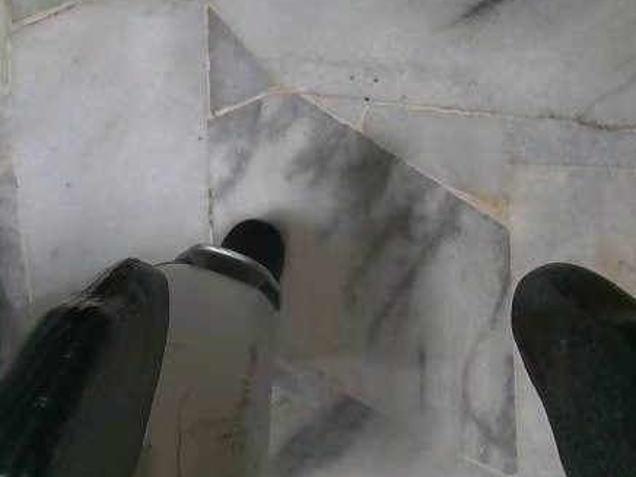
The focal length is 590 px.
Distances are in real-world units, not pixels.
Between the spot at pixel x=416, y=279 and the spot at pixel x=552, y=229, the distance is 6.0 inches.
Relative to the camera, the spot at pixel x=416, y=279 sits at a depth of 24.9 inches.
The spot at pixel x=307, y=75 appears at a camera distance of 24.5 inches.
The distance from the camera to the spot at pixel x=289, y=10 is 24.3 inches.
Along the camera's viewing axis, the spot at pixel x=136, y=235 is 24.4 inches out.
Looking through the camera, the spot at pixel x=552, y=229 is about 25.2 inches away.
